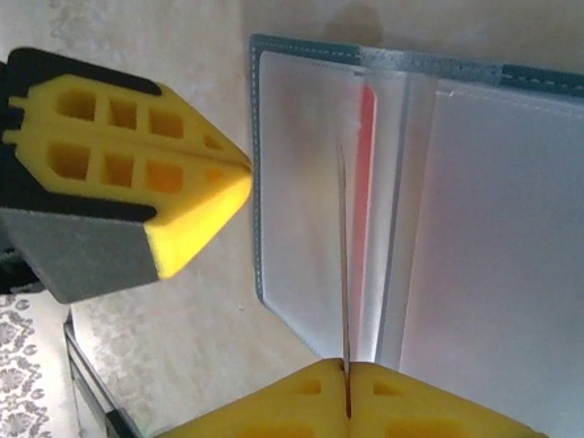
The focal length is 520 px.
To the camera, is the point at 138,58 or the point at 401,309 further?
the point at 138,58

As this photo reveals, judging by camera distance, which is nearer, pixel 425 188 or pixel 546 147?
pixel 546 147

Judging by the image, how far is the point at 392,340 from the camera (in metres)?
0.149

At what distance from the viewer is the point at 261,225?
208 millimetres

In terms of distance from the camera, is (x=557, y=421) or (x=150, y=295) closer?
(x=557, y=421)

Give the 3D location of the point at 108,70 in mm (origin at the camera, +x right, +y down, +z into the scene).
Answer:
(-53, -44, 154)

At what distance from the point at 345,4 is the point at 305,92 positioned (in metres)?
0.032

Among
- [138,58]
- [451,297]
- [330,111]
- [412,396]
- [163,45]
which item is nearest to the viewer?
[412,396]

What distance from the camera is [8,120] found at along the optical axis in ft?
0.442

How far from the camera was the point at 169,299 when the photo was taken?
0.323 m

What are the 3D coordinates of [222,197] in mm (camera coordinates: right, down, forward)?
(-20, -6, 153)

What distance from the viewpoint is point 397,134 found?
135 millimetres

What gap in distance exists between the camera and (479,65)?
11.0 cm

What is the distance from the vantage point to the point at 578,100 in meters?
0.092

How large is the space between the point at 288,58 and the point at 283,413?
0.127 metres

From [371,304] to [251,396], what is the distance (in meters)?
0.082

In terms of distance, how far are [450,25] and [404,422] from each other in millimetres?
87

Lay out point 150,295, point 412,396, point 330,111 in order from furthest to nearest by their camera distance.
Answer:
point 150,295 → point 330,111 → point 412,396

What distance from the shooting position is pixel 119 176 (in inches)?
5.66

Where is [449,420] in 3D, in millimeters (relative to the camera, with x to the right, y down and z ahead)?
(21, 27, 70)

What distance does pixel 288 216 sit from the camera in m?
0.190

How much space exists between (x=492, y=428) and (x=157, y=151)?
11.2cm

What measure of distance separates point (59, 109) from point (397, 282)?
10.3 centimetres
